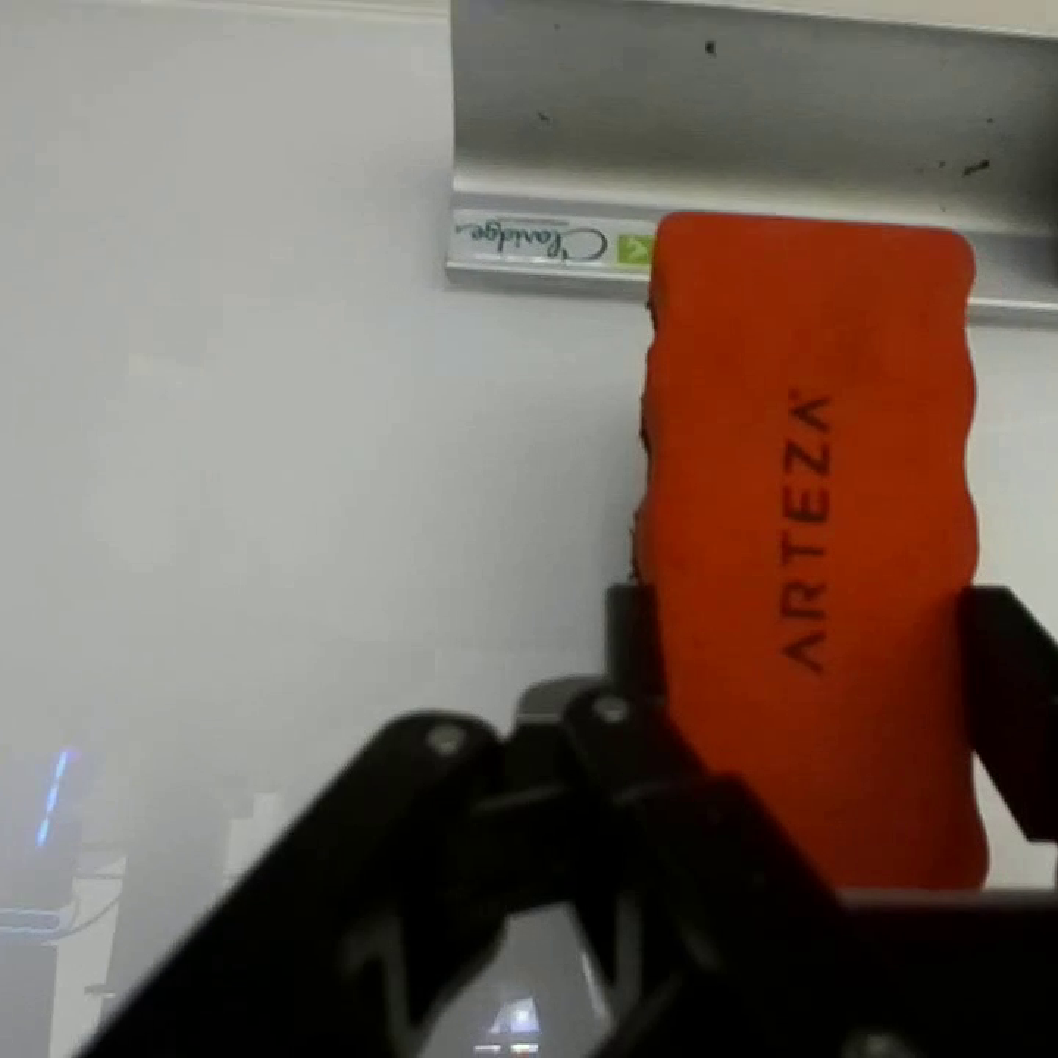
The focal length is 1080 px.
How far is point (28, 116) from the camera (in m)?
0.268
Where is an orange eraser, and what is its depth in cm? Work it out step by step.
Pixel: (805, 548)
Edge pixels: (635, 555), (976, 547)
Span in pixels = √((976 − 635)² + (555 − 547)²) = 341 px
True span ≈ 5.3 cm
Distance from the camera = focal length × true span / span in pixels = 1080 × 5.3 / 341 = 16.8 cm
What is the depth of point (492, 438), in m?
0.247
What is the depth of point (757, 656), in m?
0.160
